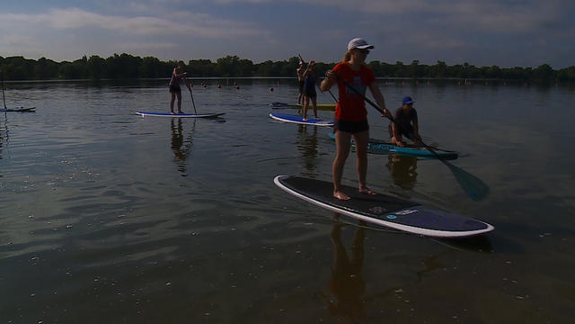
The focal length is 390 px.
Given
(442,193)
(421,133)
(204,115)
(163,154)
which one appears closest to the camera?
(442,193)

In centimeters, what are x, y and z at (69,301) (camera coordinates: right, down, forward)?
(-191, 122, 342)

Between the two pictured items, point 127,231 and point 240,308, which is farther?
point 127,231

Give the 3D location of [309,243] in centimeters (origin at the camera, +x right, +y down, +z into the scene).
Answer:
(26, 95, 455)

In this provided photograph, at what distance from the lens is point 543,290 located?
3.59m

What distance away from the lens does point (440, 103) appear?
1053 inches

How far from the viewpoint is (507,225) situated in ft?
16.7

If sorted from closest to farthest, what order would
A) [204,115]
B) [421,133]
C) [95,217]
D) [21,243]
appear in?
[21,243] → [95,217] → [421,133] → [204,115]

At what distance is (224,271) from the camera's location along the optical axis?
3.96 metres

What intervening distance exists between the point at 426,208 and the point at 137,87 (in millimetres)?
49595

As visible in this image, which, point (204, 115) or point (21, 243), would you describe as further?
point (204, 115)

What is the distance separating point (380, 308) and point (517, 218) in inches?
123

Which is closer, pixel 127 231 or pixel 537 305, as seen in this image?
pixel 537 305

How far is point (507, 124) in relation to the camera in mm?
15211

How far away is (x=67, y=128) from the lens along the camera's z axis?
13.6 m

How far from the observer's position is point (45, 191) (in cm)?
649

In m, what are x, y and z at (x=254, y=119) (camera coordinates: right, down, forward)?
(-1.43, -1.87, 17.11)

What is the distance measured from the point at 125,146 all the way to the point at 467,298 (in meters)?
9.28

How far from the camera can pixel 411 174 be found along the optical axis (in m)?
7.83

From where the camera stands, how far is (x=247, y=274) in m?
3.90

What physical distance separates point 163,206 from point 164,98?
25.9m

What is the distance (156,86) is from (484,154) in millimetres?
49728

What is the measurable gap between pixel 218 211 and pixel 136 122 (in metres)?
10.9
